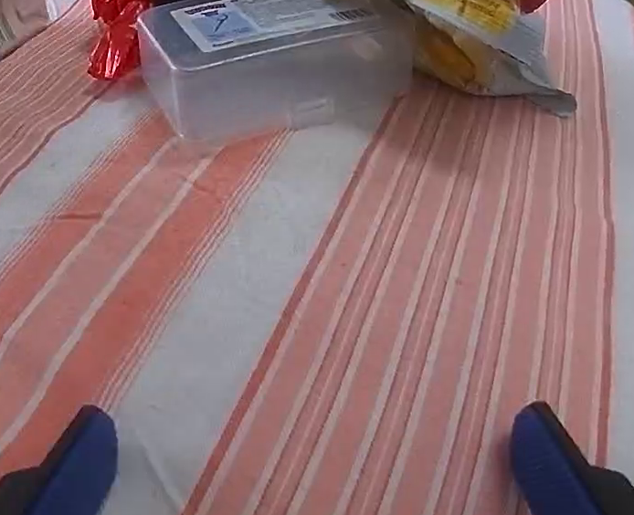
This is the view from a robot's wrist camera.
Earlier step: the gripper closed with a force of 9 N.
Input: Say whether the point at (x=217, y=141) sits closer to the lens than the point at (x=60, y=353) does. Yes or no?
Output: No.
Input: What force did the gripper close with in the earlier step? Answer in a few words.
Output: 9 N
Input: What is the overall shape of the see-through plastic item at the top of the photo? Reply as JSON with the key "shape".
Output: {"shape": "rectangular box"}
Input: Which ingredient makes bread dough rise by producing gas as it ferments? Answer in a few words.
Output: Yeast
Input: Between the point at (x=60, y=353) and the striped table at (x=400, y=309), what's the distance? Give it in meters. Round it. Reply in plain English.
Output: The distance from the point at (x=60, y=353) to the striped table at (x=400, y=309) is 0.09 meters.
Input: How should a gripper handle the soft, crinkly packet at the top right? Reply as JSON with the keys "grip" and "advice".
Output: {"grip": "gentle", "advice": "Pinch it lightly by an edge so the contents are not crushed."}
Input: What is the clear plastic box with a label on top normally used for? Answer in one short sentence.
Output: It is used to store things and keep them together.
